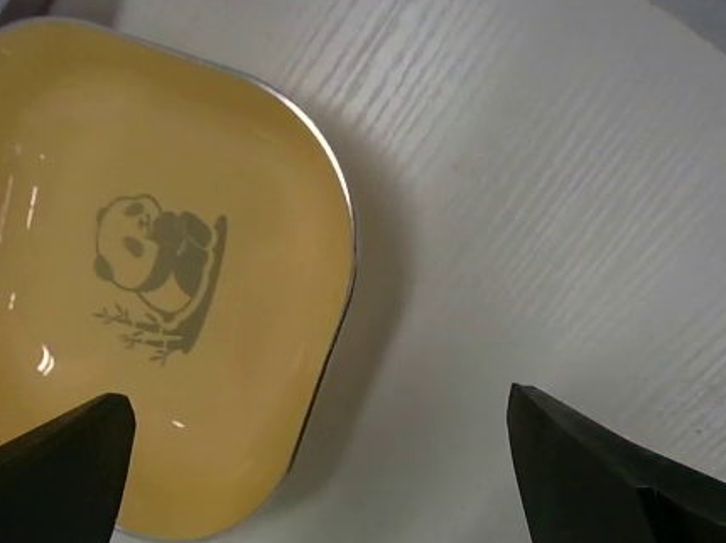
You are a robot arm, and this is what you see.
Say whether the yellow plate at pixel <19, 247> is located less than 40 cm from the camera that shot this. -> yes
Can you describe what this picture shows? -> A yellow plate decorated with a grey panda and bamboo design sits on a pale wood-grain surface, with two dark gripper fingers at the bottom edge.
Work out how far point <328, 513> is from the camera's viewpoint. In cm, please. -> ~22.3 cm
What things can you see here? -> Yellow panda plate, pale wood-grain surface, black gripper fingers
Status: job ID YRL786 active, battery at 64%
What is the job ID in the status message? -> YRL786
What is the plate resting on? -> The plate is resting on a pale surface with a wood-grain pattern.
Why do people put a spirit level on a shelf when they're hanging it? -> A spirit level shows whether the shelf is truly horizontal, using a bubble in a small tube of liquid.
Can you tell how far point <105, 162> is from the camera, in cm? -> ~22.3 cm
